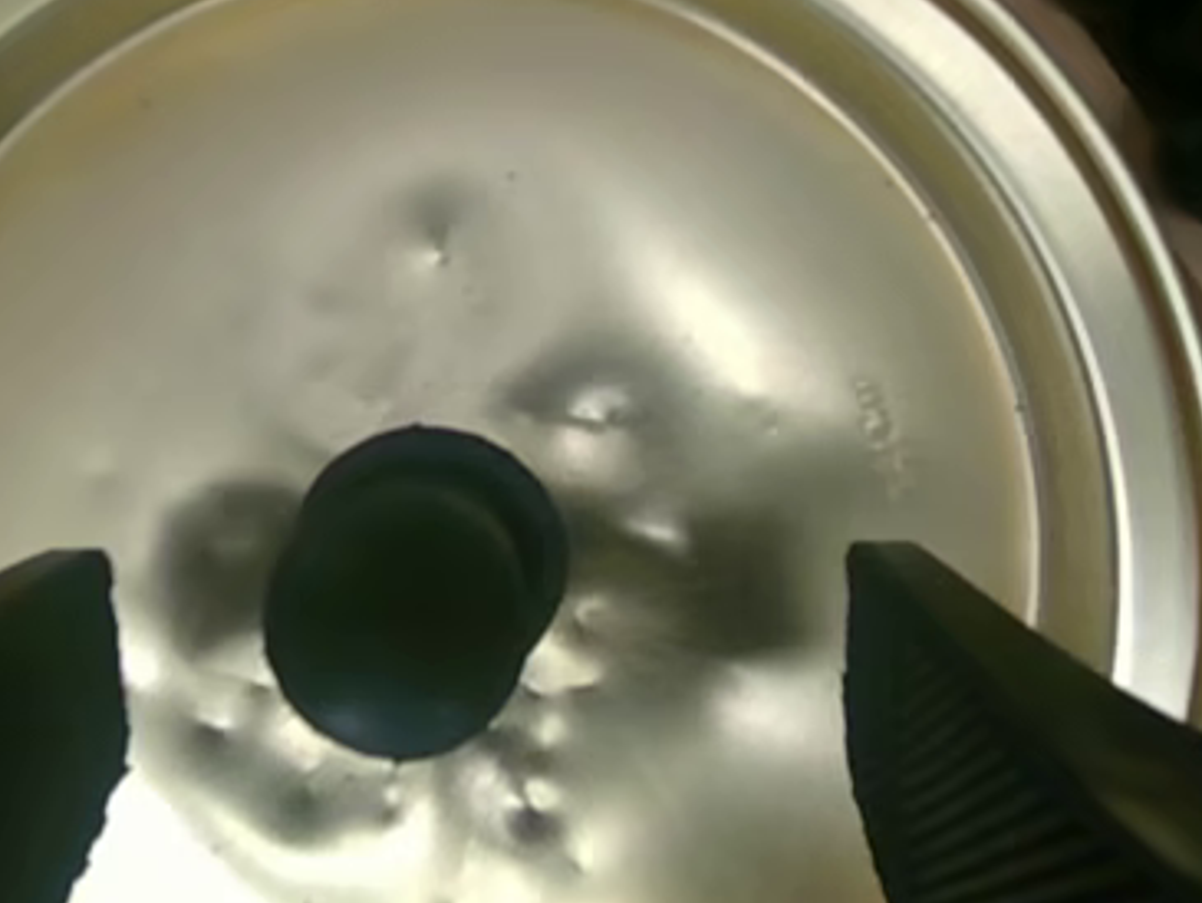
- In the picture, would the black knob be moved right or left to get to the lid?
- right
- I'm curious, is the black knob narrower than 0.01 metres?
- no
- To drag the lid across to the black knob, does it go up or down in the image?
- down
